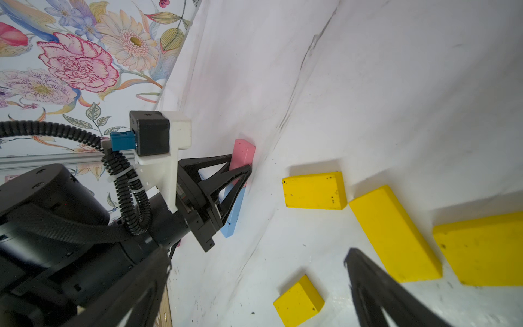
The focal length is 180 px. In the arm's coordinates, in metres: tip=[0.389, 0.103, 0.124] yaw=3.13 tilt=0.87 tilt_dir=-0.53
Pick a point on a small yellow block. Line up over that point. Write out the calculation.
Small yellow block: pixel (316, 191)
Going straight down, the gripper lands at: (336, 211)
Gap right in the image ≈ -0.018 m
Gap up in the image ≈ 0.014 m
Image right, in the arm's axes = (cos(yaw), sin(yaw)) = (cos(3.13), sin(3.13)) = (-1.000, 0.012)
Image up, in the arm's axes = (-sin(yaw), cos(yaw)) = (-0.012, -1.000)
Move = gap right × image right + gap up × image up = -0.018 × (-1.000, 0.012) + 0.014 × (-0.012, -1.000) = (0.018, -0.014) m
Target = tip + move = (0.389, 0.103) + (0.018, -0.014) = (0.407, 0.089) m
Length of the move = √(0.018² + (-0.014)²) = 0.023 m
Lined up already (within 0.02 m)? 0.023 ≥ 0.02, so no
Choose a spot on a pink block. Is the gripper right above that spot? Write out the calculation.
Pink block: pixel (244, 149)
Going straight down, the gripper lands at: (336, 211)
Gap right in the image ≈ -0.124 m
Gap up in the image ≈ 0.049 m
Image right, in the arm's axes = (cos(yaw), sin(yaw)) = (cos(3.13), sin(3.13)) = (-1.000, 0.012)
Image up, in the arm's axes = (-sin(yaw), cos(yaw)) = (-0.012, -1.000)
Move = gap right × image right + gap up × image up = -0.124 × (-1.000, 0.012) + 0.049 × (-0.012, -1.000) = (0.123, -0.050) m
Target = tip + move = (0.389, 0.103) + (0.123, -0.050) = (0.512, 0.053) m
Length of the move = √(0.123² + (-0.050)²) = 0.133 m
Lined up (within 0.02 m)? 0.133 ≥ 0.02, so no
